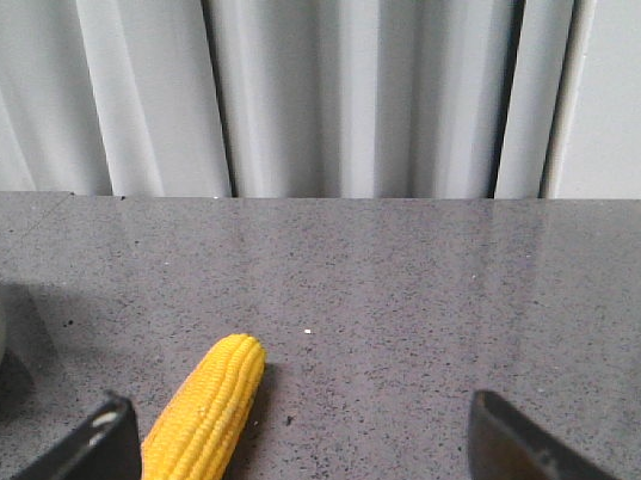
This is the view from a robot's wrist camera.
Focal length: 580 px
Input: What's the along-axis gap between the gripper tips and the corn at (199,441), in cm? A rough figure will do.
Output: Around 18 cm
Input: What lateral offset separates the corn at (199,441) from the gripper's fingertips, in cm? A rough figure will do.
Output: 6 cm left
